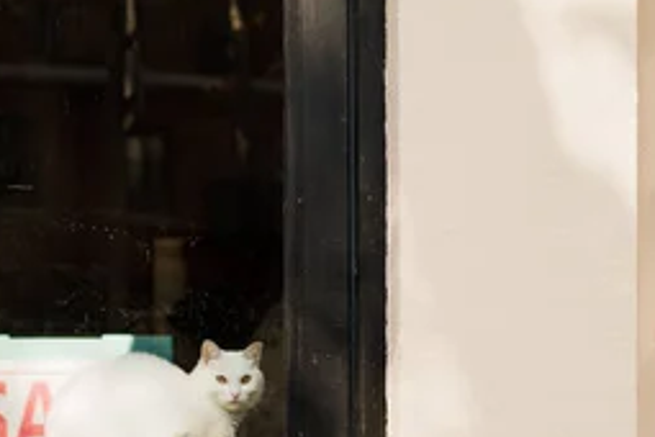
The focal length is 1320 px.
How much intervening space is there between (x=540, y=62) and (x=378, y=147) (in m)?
0.42

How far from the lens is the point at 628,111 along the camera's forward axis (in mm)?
3223

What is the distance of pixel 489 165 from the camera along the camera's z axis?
317 centimetres

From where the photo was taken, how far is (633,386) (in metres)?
3.17

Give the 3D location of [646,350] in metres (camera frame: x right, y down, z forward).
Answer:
(0.84, 0.35, 3.56)

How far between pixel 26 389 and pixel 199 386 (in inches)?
16.7

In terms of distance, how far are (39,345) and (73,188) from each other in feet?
1.30

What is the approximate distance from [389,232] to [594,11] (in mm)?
704

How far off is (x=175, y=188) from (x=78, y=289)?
0.35 meters

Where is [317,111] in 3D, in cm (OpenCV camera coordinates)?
(-3, -26, 329)

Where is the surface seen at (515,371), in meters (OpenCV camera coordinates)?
(0.44, 0.36, 3.13)

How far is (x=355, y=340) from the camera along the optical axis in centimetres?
324

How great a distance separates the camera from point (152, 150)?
3.28 m

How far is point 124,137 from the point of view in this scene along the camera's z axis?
10.8 ft

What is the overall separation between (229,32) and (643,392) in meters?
1.42

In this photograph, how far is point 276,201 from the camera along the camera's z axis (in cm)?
329

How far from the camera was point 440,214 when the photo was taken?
315 centimetres

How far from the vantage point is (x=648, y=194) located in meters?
3.61
